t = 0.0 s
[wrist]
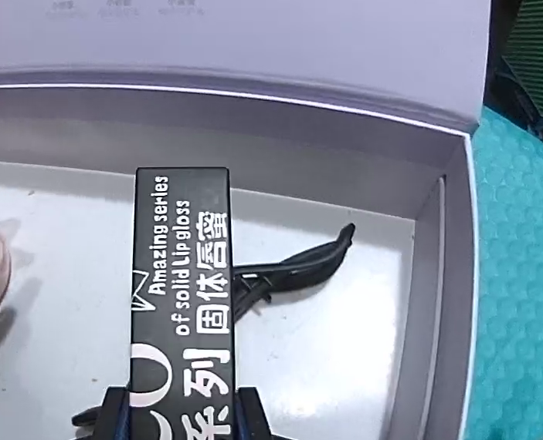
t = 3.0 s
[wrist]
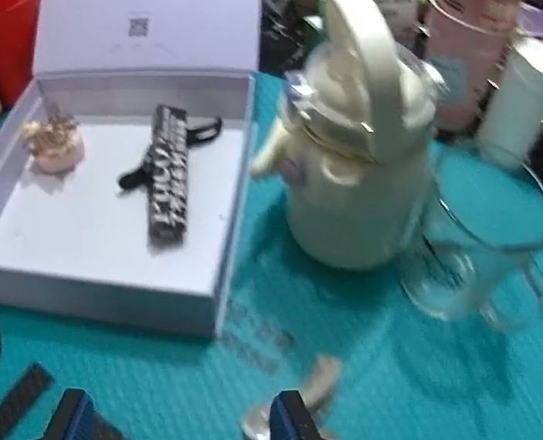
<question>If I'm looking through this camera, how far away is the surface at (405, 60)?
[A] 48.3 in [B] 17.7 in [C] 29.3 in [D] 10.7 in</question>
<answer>[D]</answer>
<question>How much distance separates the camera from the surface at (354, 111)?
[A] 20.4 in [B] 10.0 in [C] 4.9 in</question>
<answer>[B]</answer>
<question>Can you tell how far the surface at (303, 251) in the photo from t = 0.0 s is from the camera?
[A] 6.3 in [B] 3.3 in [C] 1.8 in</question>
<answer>[A]</answer>
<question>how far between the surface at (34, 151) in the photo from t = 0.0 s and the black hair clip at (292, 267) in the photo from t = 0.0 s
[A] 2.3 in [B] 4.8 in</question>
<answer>[B]</answer>
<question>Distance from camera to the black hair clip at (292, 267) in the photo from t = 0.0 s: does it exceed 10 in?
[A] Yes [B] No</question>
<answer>[B]</answer>
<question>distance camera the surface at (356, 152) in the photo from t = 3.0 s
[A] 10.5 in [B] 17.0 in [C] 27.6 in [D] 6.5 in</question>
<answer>[A]</answer>
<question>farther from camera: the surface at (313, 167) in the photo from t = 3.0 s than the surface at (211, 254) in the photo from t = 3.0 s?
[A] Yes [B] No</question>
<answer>[B]</answer>
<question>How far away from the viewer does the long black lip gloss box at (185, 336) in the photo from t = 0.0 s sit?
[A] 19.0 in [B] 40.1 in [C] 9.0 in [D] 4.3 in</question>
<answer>[D]</answer>
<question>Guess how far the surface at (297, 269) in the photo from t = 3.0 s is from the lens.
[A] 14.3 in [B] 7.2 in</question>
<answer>[A]</answer>
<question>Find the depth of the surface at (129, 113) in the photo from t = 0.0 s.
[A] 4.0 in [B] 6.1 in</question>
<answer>[B]</answer>
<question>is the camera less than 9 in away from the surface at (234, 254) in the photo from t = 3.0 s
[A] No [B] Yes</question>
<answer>[A]</answer>
